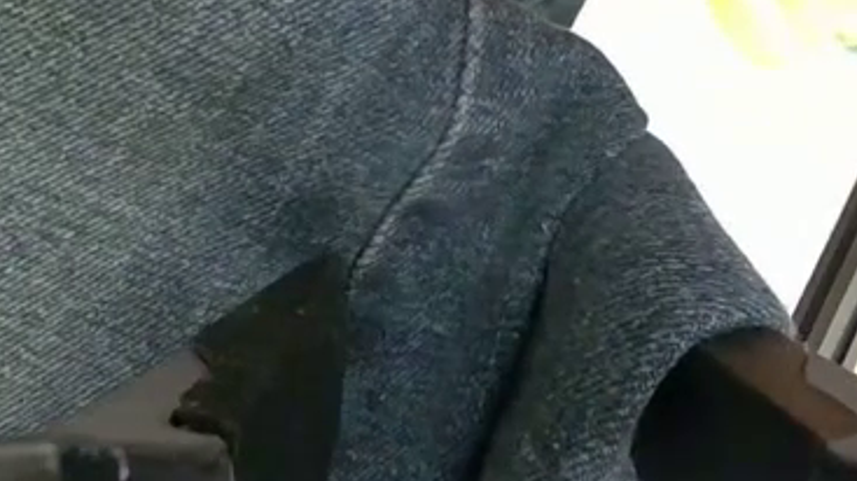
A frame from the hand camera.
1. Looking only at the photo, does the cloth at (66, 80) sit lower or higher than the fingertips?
Higher.
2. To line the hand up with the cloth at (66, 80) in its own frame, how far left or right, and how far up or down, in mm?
62 mm to the left, then 27 mm up.
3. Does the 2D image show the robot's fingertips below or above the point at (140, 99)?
Below.
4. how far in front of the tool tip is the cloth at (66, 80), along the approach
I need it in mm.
14 mm.
